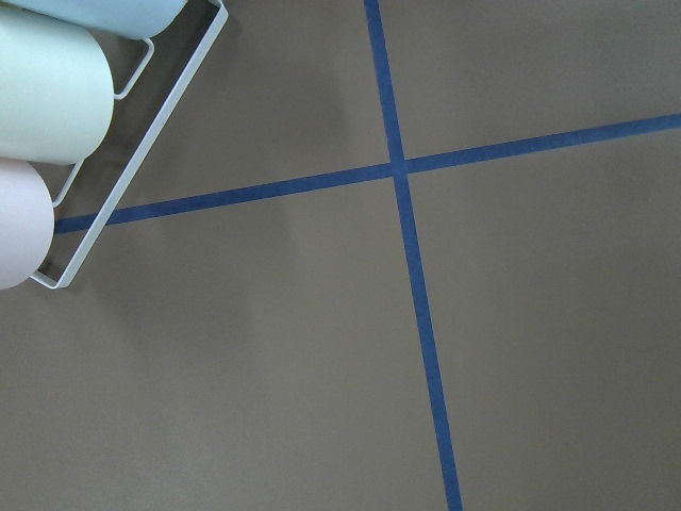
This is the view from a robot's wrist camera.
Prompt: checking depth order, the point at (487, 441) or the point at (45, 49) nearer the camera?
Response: The point at (45, 49)

